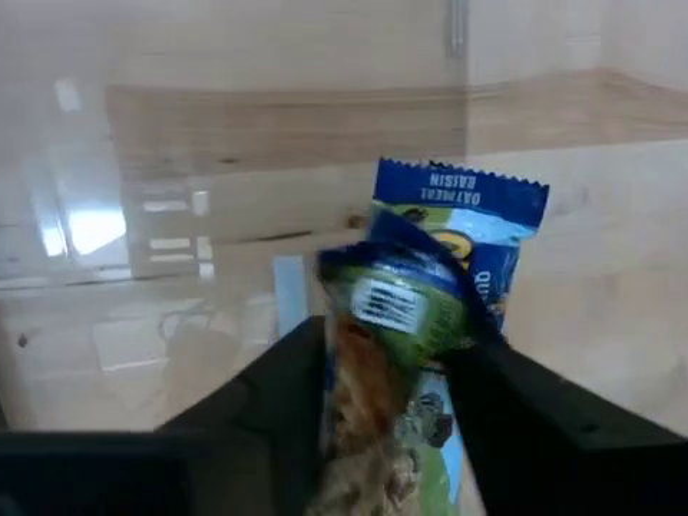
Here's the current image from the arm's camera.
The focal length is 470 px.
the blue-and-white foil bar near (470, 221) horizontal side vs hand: right
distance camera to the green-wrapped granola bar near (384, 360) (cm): 9
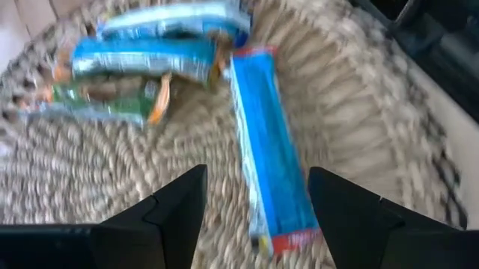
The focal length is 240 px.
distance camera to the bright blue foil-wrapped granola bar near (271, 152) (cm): 14
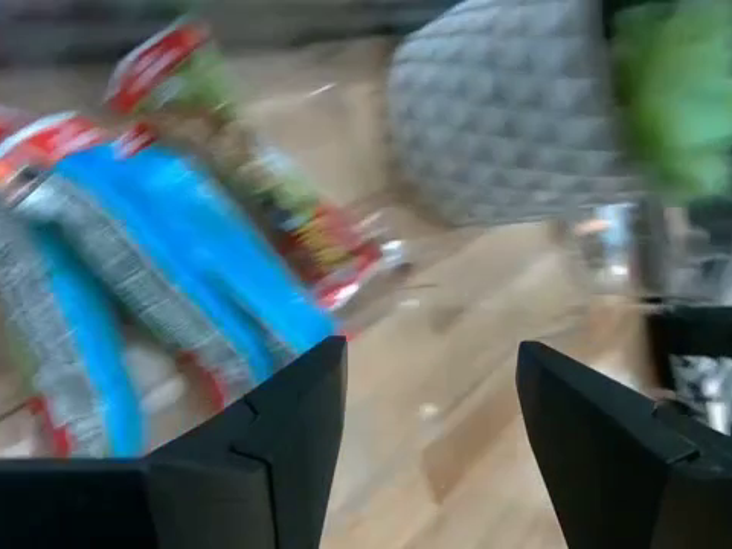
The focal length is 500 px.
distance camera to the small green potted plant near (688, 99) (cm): 20
